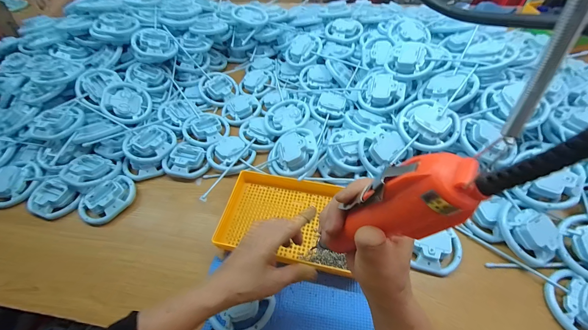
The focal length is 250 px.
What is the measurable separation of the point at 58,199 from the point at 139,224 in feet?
0.569

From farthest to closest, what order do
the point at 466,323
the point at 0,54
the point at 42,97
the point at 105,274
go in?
the point at 0,54 → the point at 42,97 → the point at 105,274 → the point at 466,323

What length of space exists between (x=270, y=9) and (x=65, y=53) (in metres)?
0.571

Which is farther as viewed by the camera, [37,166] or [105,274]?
[37,166]

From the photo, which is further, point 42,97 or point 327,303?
point 42,97

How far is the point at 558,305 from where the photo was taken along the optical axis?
0.368 metres

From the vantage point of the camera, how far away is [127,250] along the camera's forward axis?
45.5 centimetres

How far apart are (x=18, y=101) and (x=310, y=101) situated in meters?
0.709

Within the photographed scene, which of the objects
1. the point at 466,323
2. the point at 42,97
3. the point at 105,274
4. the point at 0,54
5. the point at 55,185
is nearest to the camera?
the point at 466,323

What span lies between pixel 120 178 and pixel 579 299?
80.3 cm

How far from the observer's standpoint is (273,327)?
0.361 meters

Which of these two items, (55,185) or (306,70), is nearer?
(55,185)

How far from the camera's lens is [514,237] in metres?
0.407

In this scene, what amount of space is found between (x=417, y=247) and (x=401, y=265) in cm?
23.1

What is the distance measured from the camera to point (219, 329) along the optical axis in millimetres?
351

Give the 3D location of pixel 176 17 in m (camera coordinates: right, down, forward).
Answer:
(-0.330, -0.416, 0.711)

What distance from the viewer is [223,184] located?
0.526 metres

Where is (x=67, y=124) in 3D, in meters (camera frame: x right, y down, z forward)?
(-0.496, -0.088, 0.552)

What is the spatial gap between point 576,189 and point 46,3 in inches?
70.42

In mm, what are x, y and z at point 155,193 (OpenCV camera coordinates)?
(-289, 60, 526)

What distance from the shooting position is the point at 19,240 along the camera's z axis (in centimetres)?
47.7

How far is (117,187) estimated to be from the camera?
50.6 cm

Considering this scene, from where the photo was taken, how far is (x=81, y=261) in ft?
1.497
